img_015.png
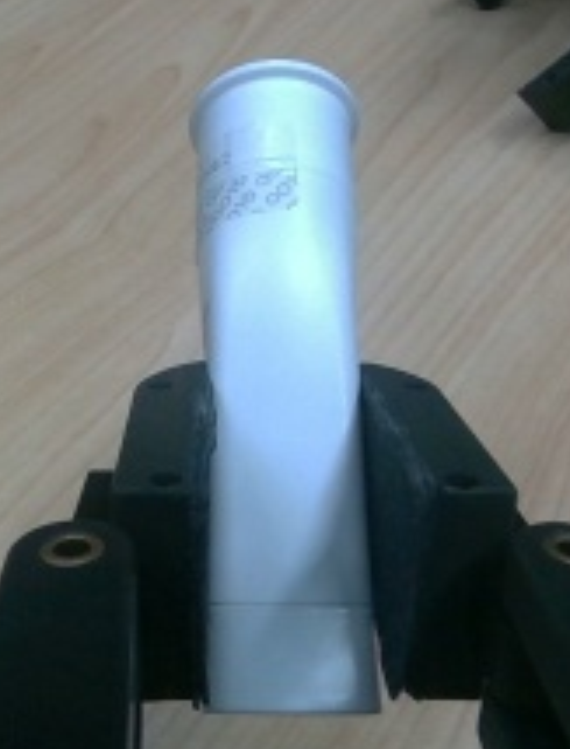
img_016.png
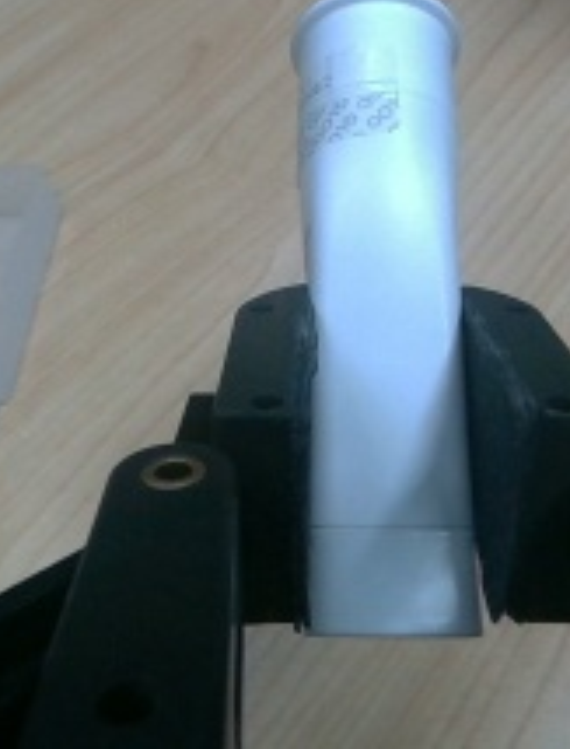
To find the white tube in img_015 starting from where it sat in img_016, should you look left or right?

Left.

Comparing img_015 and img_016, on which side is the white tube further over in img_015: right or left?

Left.

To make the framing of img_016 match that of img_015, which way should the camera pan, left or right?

Right.

